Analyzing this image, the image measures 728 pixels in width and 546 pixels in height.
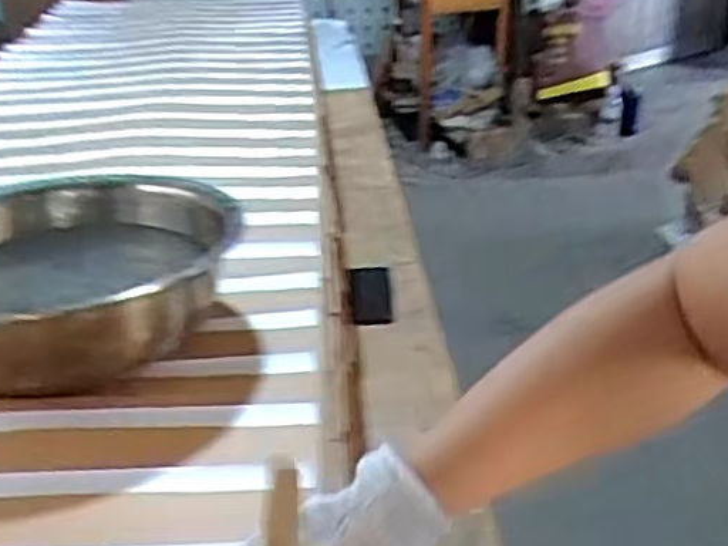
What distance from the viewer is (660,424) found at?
46.0 cm

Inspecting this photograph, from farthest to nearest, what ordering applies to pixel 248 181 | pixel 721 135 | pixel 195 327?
pixel 721 135 → pixel 248 181 → pixel 195 327

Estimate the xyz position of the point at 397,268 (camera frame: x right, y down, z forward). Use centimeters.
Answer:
(5.8, -0.8, 150.4)

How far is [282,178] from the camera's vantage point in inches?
50.36

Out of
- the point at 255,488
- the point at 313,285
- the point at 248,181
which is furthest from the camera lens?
the point at 248,181

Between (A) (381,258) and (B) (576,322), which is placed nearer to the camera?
(B) (576,322)

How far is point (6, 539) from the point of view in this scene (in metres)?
0.64

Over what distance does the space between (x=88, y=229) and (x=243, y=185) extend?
0.30 m

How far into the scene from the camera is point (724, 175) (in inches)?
102.39

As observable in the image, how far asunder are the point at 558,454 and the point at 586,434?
1.8 centimetres

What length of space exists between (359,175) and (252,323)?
3.521ft

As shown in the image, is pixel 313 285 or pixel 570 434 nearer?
pixel 570 434

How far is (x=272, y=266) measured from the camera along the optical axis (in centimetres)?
101.9

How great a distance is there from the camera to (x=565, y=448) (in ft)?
1.49

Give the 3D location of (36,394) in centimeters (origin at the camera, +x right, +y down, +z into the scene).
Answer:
(-29.2, 10.8, 75.3)

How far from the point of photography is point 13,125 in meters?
1.65

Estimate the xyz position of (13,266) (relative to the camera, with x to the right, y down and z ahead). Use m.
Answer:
(-0.379, -0.007, 0.919)

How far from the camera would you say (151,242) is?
0.99 metres

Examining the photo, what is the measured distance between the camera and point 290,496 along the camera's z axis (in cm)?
36.1

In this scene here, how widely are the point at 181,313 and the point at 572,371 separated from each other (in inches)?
19.95

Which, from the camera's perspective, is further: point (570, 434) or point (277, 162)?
point (277, 162)

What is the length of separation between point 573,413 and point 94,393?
18.73 inches

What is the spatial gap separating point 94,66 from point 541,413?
1907 millimetres
